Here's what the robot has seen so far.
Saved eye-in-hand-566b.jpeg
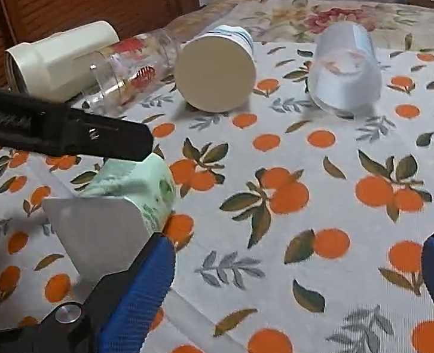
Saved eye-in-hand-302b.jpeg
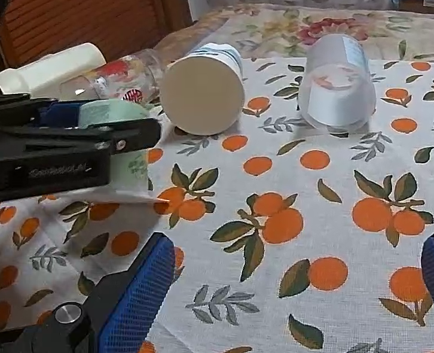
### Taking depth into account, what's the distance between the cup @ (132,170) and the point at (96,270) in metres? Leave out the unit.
0.070

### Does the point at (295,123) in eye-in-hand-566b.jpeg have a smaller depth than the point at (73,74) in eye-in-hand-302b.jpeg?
Yes

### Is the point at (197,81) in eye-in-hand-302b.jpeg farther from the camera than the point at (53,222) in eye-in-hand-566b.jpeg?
Yes

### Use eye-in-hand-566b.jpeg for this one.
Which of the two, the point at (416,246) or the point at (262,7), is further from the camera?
point at (262,7)

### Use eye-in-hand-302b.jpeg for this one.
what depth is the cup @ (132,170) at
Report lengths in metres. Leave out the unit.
0.231

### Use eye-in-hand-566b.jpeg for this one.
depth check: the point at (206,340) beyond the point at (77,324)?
Yes

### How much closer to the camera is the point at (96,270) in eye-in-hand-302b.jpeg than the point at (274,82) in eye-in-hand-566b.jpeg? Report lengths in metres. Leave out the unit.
0.119

